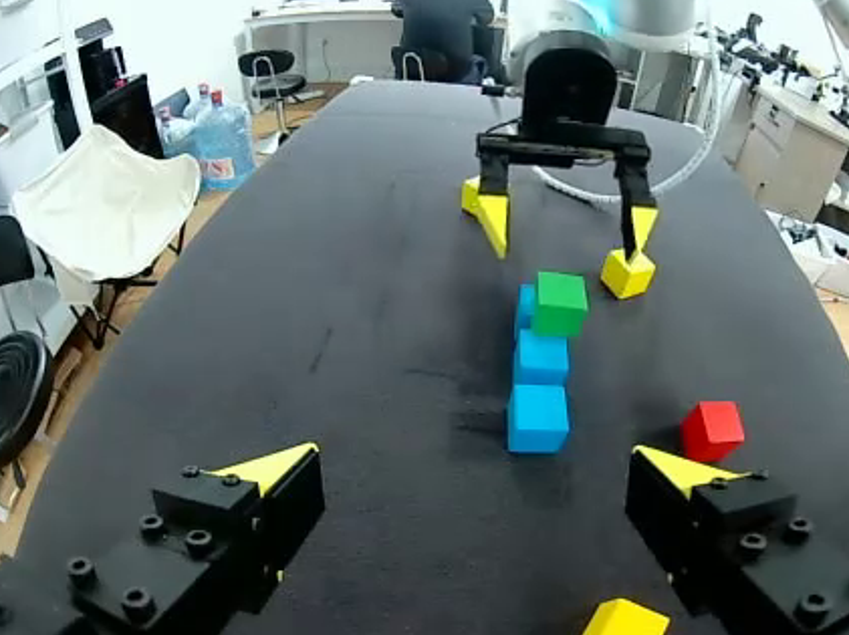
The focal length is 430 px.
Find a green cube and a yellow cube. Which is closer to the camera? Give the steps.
Green cube: pixel (559, 297), depth ≈ 25.6 cm
Yellow cube: pixel (626, 277), depth ≈ 33.1 cm
Depths: 25.6 < 33.1
Closer to the camera: green cube
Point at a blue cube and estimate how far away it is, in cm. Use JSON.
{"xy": [537, 408], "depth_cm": 23.2}
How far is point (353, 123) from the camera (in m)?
0.57
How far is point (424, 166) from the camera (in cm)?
48.3
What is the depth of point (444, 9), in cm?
161.9
